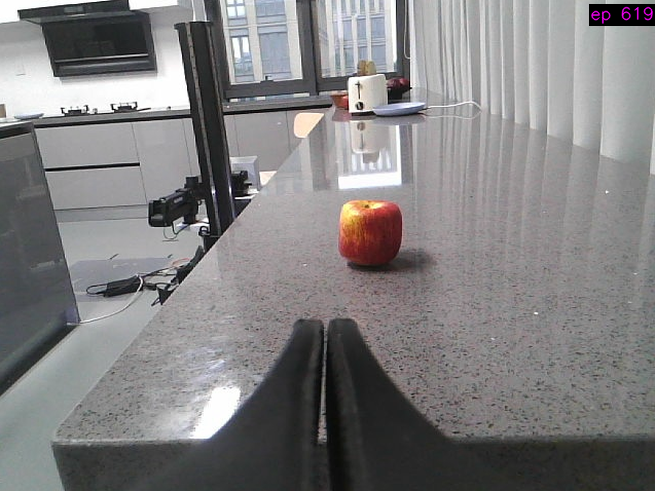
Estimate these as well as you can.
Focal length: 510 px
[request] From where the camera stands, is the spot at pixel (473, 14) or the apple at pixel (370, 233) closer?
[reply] apple at pixel (370, 233)
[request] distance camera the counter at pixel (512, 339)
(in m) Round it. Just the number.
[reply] 0.4
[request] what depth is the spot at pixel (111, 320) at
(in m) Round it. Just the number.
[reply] 2.4
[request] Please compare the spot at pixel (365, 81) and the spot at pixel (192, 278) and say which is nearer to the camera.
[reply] spot at pixel (192, 278)
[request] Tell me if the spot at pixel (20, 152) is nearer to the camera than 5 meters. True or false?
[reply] True.
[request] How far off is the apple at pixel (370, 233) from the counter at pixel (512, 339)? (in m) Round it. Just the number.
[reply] 0.2
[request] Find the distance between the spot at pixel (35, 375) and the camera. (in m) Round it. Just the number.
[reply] 2.0
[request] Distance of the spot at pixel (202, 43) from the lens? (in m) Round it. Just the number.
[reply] 2.0
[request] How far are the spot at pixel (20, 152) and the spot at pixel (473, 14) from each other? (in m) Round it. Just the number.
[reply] 1.9
